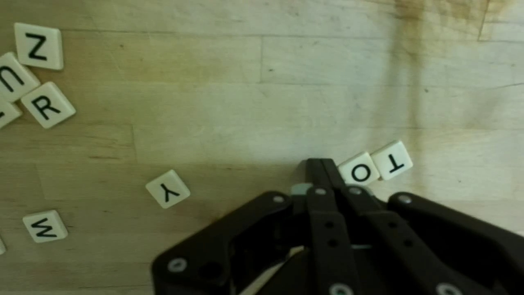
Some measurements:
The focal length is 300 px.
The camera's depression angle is 68°.
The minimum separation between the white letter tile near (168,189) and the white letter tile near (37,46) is 7.1 centimetres.
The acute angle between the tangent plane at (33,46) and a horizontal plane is 2°.
